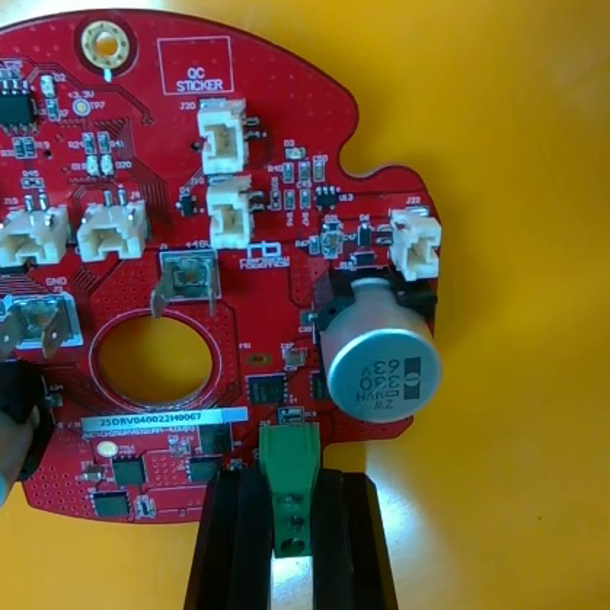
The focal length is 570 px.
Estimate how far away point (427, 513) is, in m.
0.11
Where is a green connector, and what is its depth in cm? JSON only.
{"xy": [288, 441], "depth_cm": 9.4}
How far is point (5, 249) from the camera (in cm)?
7.9
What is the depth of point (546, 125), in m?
0.09
